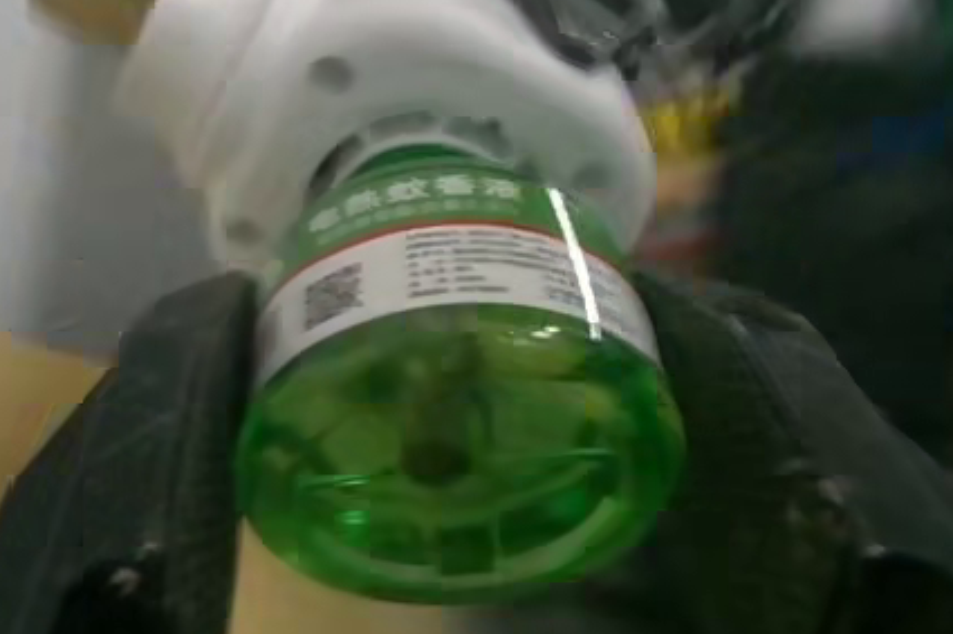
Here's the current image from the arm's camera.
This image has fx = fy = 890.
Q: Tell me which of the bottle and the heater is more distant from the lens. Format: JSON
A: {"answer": "heater"}
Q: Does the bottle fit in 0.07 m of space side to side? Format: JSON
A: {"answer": true}
